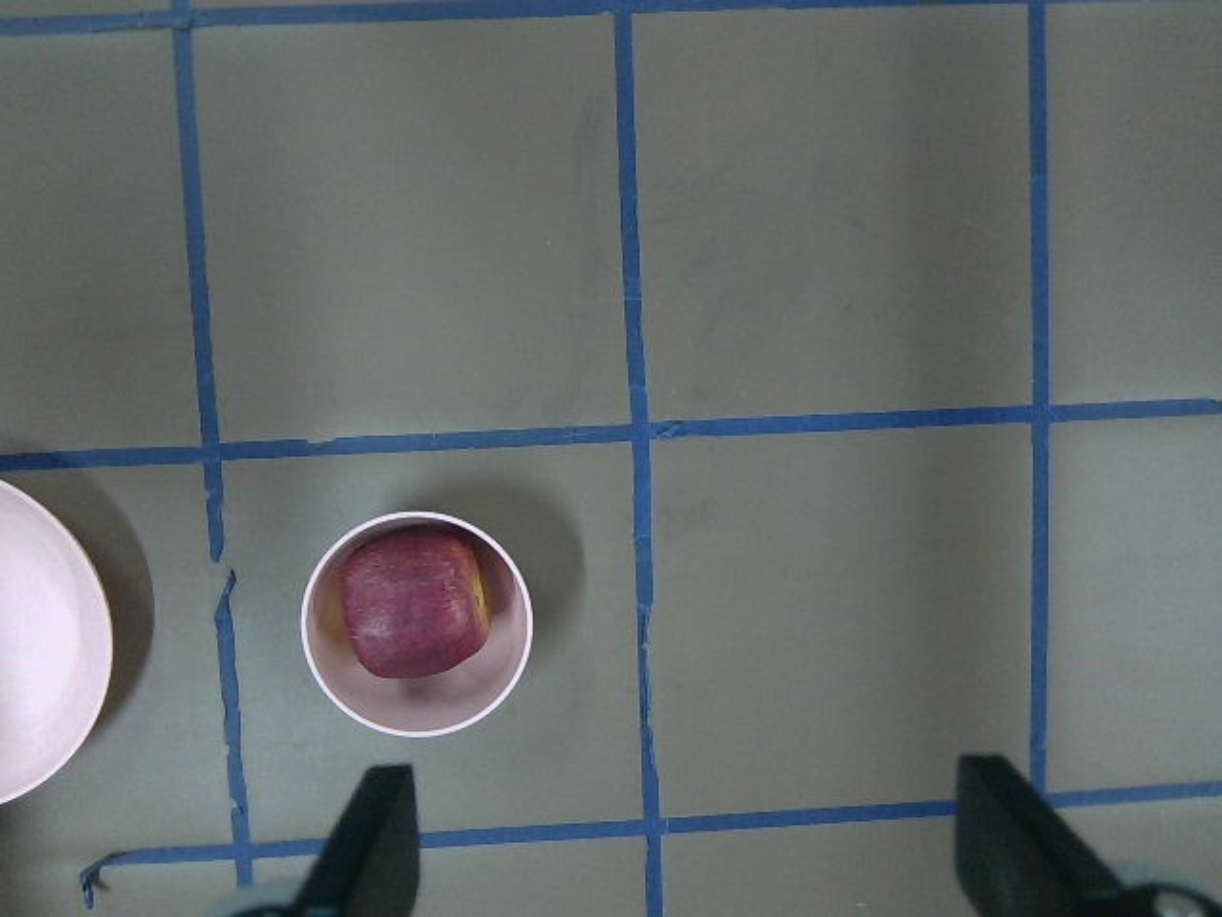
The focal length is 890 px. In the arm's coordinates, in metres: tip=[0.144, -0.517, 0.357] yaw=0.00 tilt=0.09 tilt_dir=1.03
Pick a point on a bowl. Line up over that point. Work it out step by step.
Bowl: at (434, 705)
Where the gripper would land: (612, 546)
Gap right in the image ≈ -0.099 m
Gap up in the image ≈ -0.081 m
Image right, in the arm's axes = (cos(yaw), sin(yaw)) = (cos(0.00), sin(0.00)) = (1.000, 0.000)
Image up, in the arm's axes = (-sin(yaw), cos(yaw)) = (0.000, 1.000)
Move = gap right * image right + gap up * image up = -0.099 * (1.000, 0.000) + (-0.081) * (0.000, 1.000) = (-0.099, -0.081) m
Target = tip + move = (0.144, -0.517) + (-0.099, -0.081) = (0.045, -0.598) m
Length of the move = sqrt((-0.099)^2 + (-0.081)^2) = 0.128 m
Lined up to begin with (within 0.02 m)? 0.128 >= 0.02, so no
